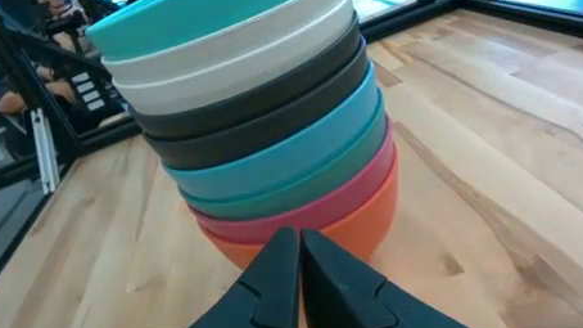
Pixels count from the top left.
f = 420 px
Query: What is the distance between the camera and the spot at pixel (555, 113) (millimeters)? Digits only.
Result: 386
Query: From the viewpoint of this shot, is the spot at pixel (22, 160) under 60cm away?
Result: No.
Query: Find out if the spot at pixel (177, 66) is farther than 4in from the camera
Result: Yes.
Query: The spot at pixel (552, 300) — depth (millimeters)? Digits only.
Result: 239
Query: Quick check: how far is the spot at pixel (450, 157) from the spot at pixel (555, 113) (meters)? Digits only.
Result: 0.10
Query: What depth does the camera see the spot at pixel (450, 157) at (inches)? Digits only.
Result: 15
